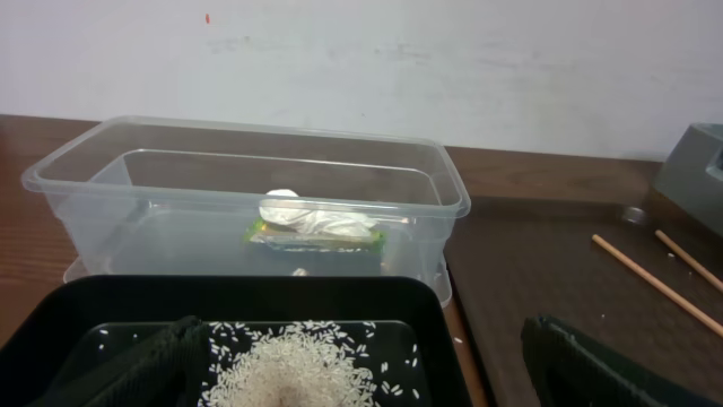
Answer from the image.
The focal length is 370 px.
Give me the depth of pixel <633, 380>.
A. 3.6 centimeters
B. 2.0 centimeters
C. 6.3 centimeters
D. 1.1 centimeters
C
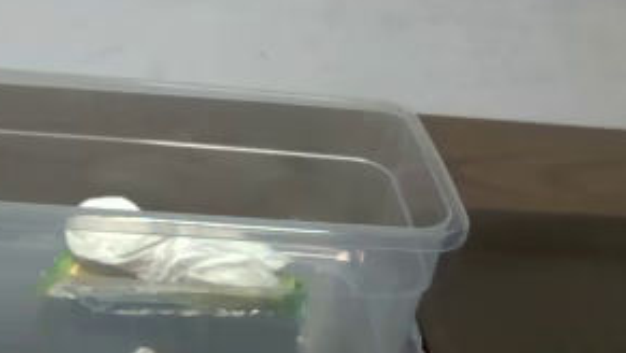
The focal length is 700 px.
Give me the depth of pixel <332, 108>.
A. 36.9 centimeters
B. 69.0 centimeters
A
